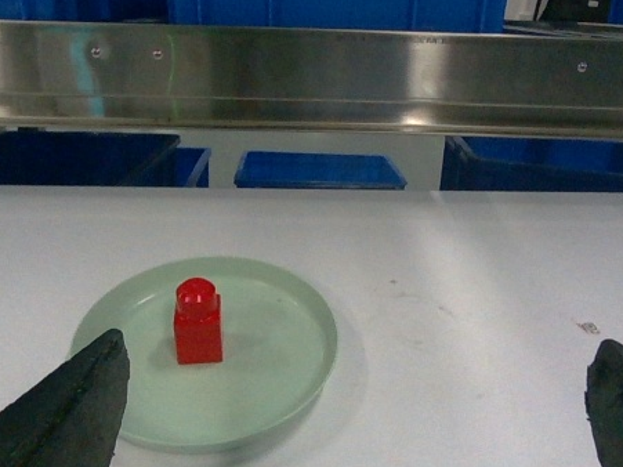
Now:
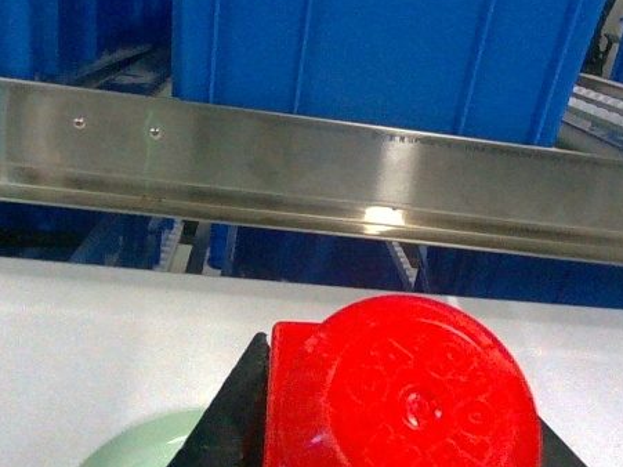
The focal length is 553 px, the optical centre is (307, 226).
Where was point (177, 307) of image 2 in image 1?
[193, 210]
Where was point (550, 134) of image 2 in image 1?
[494, 25]
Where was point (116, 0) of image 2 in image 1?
out of view
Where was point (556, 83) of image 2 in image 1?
out of view
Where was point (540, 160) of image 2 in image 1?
[487, 47]
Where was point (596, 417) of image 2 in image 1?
[559, 265]
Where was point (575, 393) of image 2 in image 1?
[542, 250]
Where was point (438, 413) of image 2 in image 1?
moved
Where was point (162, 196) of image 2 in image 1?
[170, 112]
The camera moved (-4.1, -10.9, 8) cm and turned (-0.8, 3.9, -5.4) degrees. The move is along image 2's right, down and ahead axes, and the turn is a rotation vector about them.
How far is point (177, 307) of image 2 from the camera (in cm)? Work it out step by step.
In image 1: (193, 210)
Lens distortion: small
Without the rotation = (193, 210) rotated by (0.8, -3.9, 5.4) degrees = (156, 189)
Parallax in y = 189 - 307 = -118 px
Pixels from centre = 189 - 226 = -37 px
Depth = (focal length * move down - pixels from centre * move ahead) / parallax = (553 * (-10.9) - (-37) * 8) / (-118) = (-6027.7 - (-296)) / (-118) = -5731.7 / (-118) = 48.6 cm
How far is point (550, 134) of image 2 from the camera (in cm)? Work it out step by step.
In image 1: (494, 25)
Lens distortion: small
Without the rotation = (494, 25) rotated by (0.8, -3.9, 5.4) degrees = (472, 37)
Parallax in y = 37 - 134 = -97 px
Pixels from centre = 37 - 226 = -189 px
Depth = (focal length * move down - pixels from centre * move ahead) / parallax = (553 * (-10.9) - (-189) * 8) / (-97) = (-6027.7 - (-1512)) / (-97) = -4515.7 / (-97) = 46.6 cm
